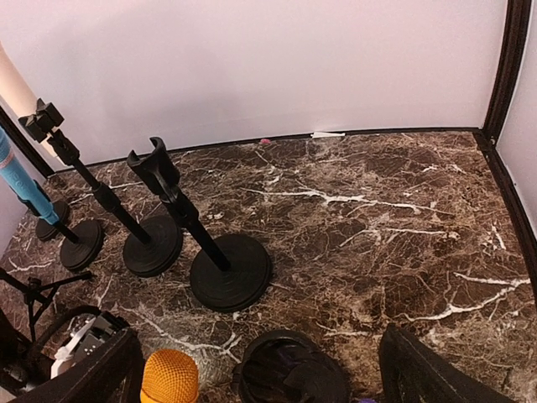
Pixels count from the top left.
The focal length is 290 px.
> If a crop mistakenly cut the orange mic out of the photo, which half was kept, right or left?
Right
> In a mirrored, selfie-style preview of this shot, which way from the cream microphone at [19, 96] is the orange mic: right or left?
Left
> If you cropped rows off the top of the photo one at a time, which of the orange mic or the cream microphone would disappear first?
The cream microphone
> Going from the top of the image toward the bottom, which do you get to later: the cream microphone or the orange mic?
The orange mic
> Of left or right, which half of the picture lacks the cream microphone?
Right
